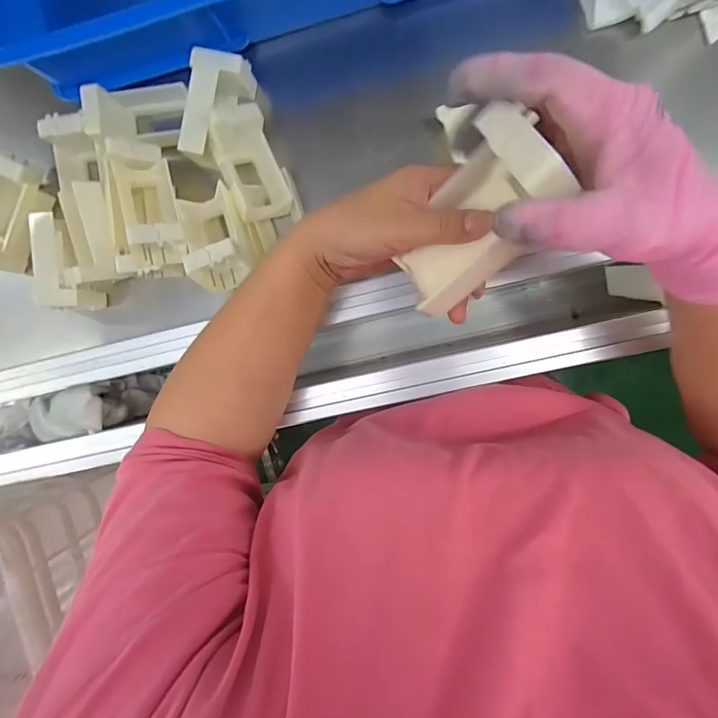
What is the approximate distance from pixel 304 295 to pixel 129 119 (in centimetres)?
38.0

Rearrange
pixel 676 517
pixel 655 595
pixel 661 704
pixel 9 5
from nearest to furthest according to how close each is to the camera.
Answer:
pixel 661 704, pixel 655 595, pixel 676 517, pixel 9 5

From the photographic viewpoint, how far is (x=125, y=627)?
0.18 meters

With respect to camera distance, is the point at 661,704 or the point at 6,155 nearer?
the point at 661,704

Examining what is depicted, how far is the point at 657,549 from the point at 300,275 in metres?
0.23

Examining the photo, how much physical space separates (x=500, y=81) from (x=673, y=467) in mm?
211

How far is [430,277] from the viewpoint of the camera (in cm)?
25.9

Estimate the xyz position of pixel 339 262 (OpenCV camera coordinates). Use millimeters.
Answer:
(-12, -58, 260)

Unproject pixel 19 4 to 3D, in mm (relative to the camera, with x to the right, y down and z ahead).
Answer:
(-336, -351, 426)

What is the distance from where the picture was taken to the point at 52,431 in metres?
0.38

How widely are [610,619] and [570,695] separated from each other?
0.110ft

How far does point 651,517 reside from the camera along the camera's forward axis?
19.6 cm

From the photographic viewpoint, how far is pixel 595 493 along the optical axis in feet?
0.69

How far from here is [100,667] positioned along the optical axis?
168 mm

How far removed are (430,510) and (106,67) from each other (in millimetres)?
556

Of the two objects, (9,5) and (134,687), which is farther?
(9,5)

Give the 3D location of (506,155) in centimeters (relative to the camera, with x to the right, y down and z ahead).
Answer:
(6.9, -9.5, 20.0)

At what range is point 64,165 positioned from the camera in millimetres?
468

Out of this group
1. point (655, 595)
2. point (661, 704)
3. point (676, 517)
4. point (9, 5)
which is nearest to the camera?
point (661, 704)

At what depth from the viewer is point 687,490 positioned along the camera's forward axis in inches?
8.27

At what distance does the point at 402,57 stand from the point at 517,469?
482mm

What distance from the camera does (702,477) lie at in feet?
0.75

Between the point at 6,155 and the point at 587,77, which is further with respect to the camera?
the point at 6,155
